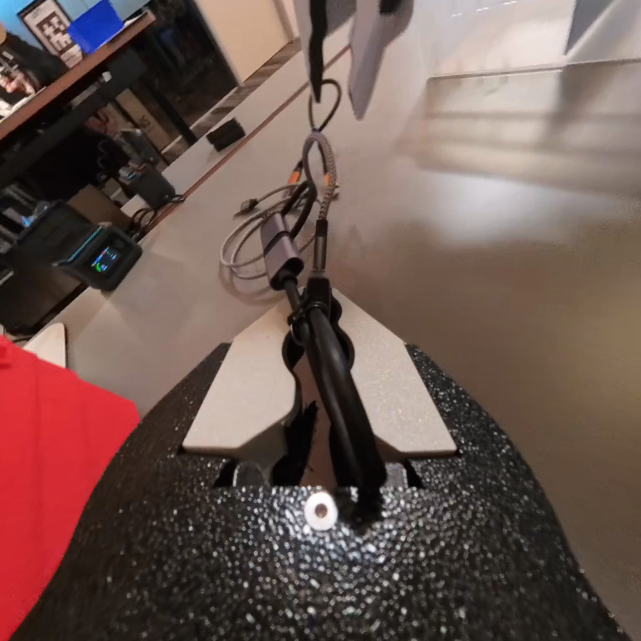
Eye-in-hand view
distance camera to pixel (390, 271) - 20.4 centimetres
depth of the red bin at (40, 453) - 12.5 centimetres
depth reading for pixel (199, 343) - 24.1 centimetres
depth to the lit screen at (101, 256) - 33.3 centimetres
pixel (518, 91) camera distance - 25.3 centimetres
